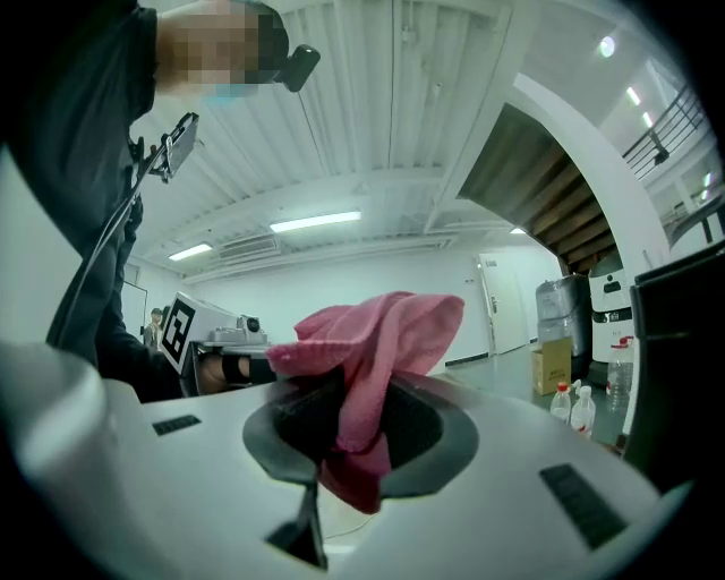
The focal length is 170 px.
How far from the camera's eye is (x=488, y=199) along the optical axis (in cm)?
181.0

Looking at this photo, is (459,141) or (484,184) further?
(484,184)

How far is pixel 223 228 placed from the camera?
2.26 metres

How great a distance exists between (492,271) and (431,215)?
1.93 m

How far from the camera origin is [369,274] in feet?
10.49

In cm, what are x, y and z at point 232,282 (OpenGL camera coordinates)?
(-285.2, 7.3, -336.3)

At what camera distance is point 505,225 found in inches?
97.13

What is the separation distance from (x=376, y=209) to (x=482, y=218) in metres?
1.84

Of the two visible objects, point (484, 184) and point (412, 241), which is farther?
point (412, 241)

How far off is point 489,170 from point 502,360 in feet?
9.64

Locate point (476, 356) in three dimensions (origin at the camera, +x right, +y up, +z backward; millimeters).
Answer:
(2159, -1297, -2658)

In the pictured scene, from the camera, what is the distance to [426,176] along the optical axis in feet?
5.58

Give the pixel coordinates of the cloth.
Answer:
(380, 341)

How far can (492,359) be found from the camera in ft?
8.19

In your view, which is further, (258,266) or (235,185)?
(258,266)

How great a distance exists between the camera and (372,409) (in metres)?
0.08

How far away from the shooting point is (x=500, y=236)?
3024mm

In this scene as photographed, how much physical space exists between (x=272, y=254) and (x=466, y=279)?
146.64 inches
